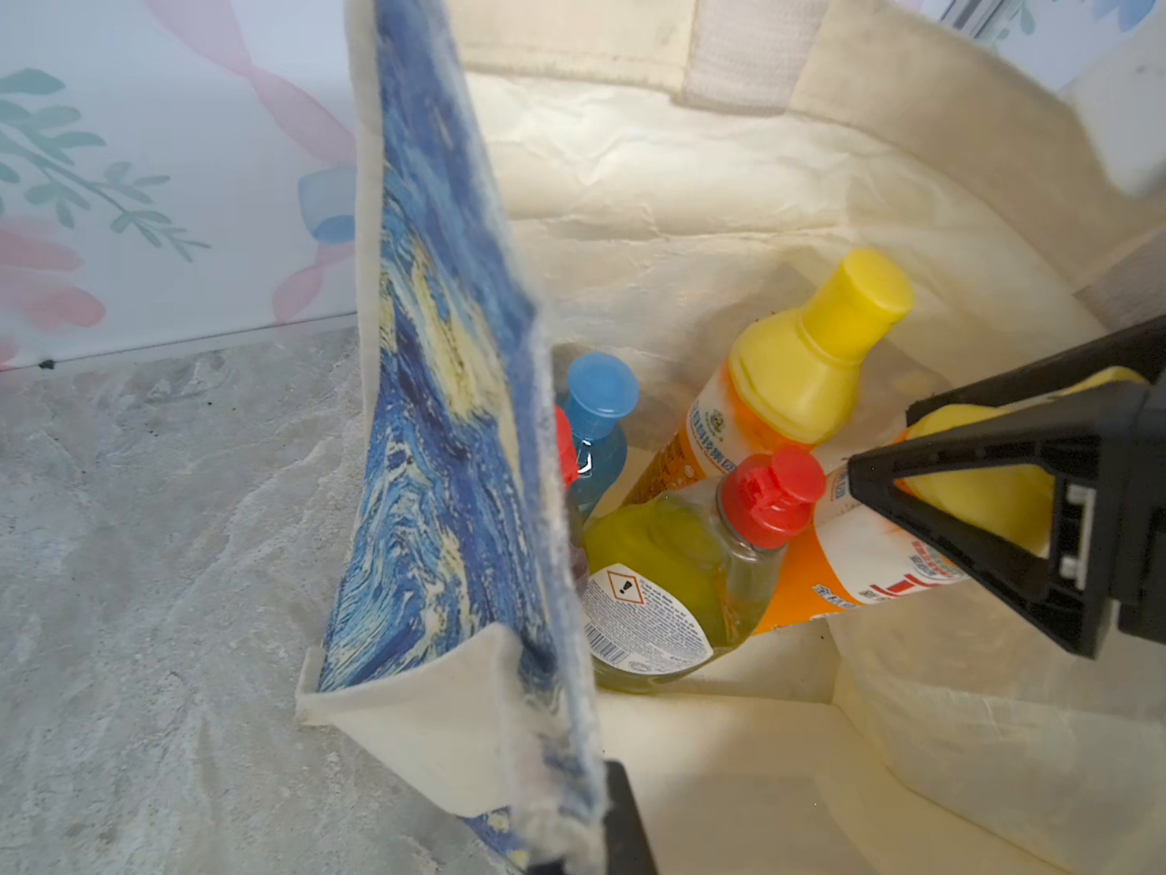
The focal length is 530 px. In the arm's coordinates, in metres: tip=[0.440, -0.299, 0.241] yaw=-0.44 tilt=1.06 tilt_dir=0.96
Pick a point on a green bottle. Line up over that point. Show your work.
Green bottle: pixel (665, 547)
Spot straight below the gripper: (469, 821)
Error right in the picture: about 0.058 m
Error up in the picture: about 0.089 m
Picture right, in the arm's axes = (cos(yaw), sin(yaw)) = (cos(-0.44), sin(-0.44)) = (0.905, -0.426)
Picture up, in the arm's axes = (-sin(yaw), cos(yaw)) = (0.426, 0.905)
Move = error right * picture right + error up * picture up = 0.058 * (0.905, -0.426) + 0.089 * (0.426, 0.905) = (0.090, 0.056) m
Goal = tip + move = (0.440, -0.299) + (0.090, 0.056) = (0.530, -0.243) m
Length of the move = sqrt(0.090^2 + 0.056^2) = 0.106 m
Lined up before the move (within 0.02 m)? 0.106 >= 0.02, so no
